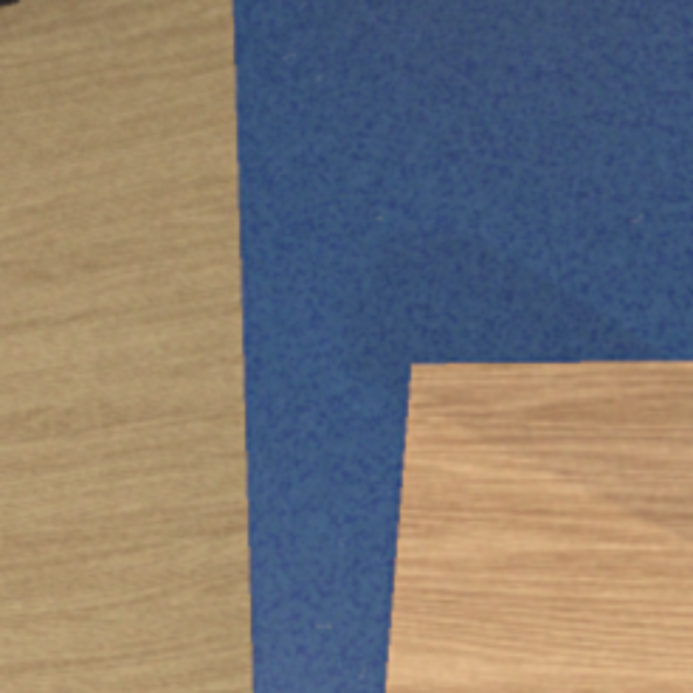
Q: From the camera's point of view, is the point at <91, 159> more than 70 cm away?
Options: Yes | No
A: Yes
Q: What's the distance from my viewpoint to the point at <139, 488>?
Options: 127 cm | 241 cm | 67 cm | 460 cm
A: 127 cm
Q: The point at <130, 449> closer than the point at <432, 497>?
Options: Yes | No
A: No
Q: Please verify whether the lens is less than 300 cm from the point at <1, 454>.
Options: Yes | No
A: Yes
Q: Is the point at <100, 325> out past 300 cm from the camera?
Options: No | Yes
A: No
